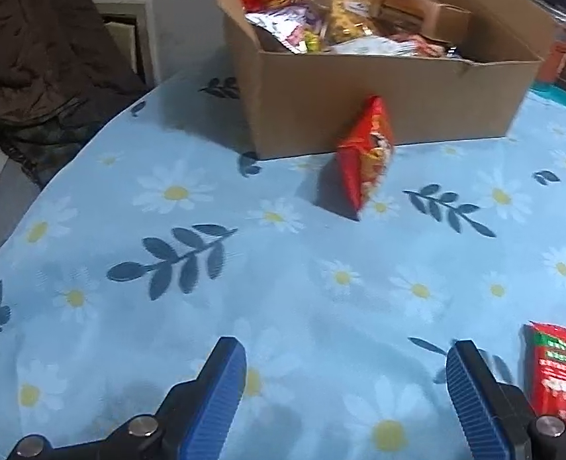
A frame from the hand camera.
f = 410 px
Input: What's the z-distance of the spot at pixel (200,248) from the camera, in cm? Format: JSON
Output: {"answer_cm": 22.3}
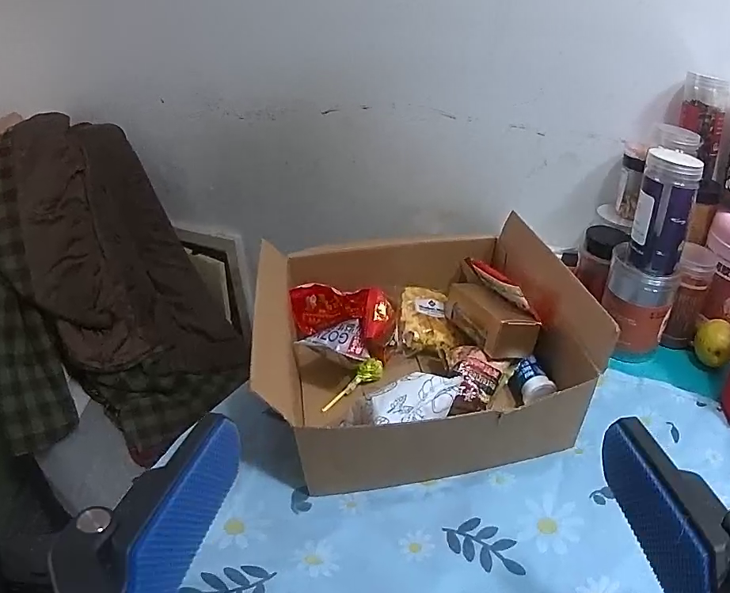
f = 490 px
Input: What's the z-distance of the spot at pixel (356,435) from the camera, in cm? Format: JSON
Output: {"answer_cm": 31.9}
